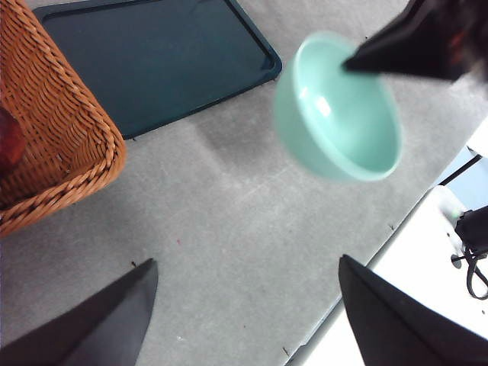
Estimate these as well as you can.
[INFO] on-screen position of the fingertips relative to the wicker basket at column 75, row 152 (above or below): below
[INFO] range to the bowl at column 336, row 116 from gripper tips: 24.4 centimeters
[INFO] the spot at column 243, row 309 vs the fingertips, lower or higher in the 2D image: lower
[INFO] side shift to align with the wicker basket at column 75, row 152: left by 14.4 centimeters
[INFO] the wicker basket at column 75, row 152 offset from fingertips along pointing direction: 17.1 centimeters
